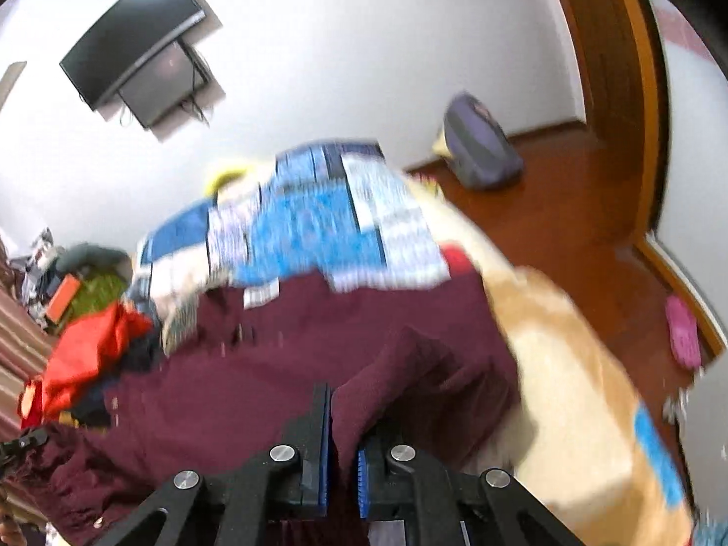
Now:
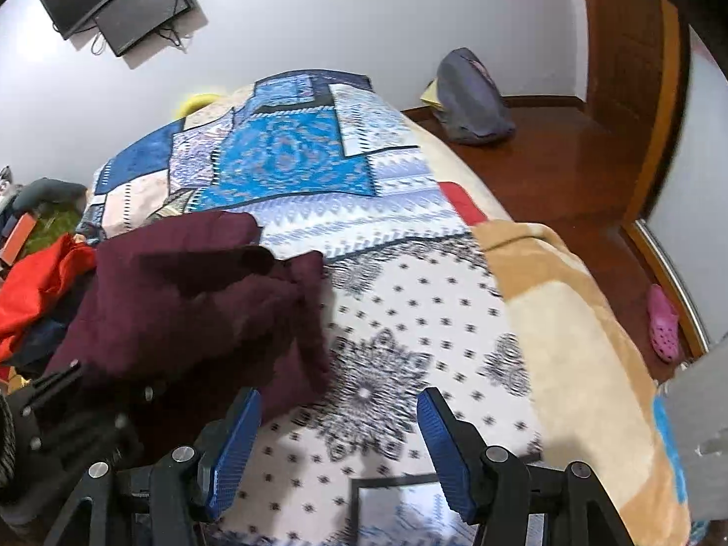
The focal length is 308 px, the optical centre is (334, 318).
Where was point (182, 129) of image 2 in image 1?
[216, 206]
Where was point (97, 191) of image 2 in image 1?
[142, 263]
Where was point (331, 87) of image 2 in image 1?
[343, 160]
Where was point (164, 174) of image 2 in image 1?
[203, 249]
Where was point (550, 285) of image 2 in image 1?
[526, 326]
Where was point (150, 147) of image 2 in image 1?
[188, 222]
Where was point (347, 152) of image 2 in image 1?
[360, 224]
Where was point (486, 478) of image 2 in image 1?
on the gripper
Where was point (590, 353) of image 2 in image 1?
[562, 380]
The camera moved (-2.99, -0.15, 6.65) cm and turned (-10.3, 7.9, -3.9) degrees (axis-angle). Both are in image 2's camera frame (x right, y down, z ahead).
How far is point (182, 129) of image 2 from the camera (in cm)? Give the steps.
Same point in image 1: (216, 206)
Lens distortion: too large to triangulate
Depth ~ 57.9 cm
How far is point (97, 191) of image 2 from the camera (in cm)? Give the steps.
Same point in image 1: (142, 263)
Lens distortion: too large to triangulate
Depth ~ 51.5 cm
